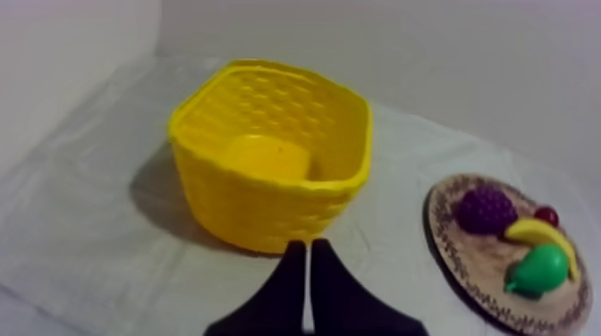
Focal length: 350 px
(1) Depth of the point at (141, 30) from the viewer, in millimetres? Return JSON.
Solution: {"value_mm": 582}
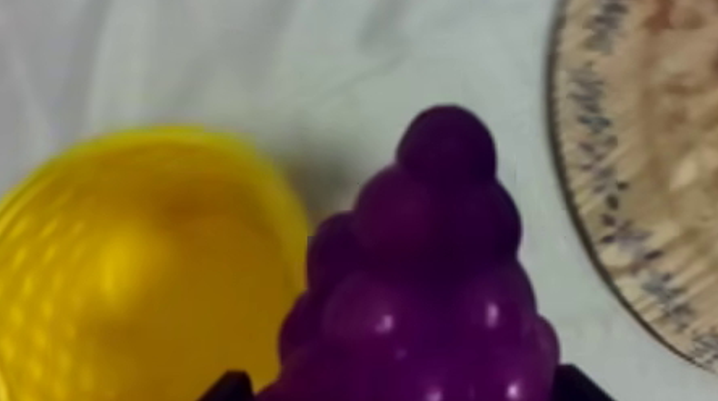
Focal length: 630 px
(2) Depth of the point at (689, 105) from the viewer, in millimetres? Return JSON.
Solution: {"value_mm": 320}
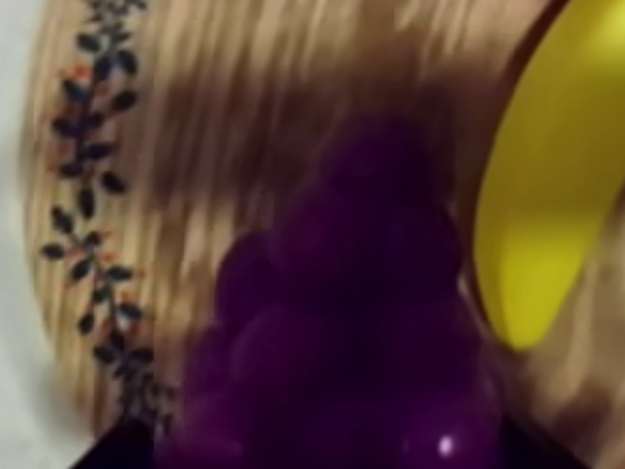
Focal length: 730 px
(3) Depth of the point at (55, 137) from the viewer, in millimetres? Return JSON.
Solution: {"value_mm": 207}
